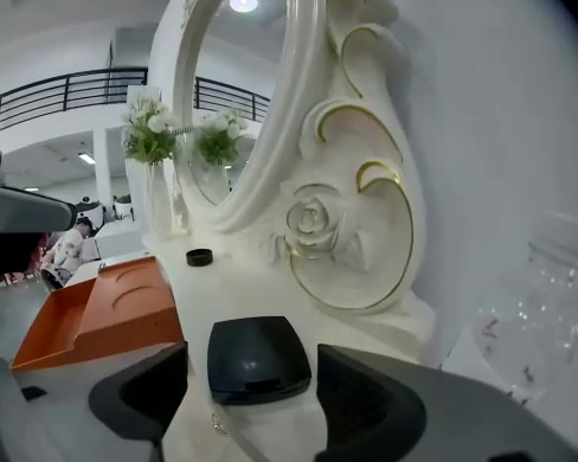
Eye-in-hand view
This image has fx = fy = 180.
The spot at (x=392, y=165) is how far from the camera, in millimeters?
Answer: approximately 120 mm
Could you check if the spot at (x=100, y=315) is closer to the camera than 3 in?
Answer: no
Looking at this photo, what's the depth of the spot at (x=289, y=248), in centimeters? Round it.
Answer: approximately 18 cm
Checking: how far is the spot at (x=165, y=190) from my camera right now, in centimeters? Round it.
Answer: approximately 41 cm
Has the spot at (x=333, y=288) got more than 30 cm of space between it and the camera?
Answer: no
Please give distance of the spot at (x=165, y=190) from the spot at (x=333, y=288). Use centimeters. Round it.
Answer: approximately 47 cm
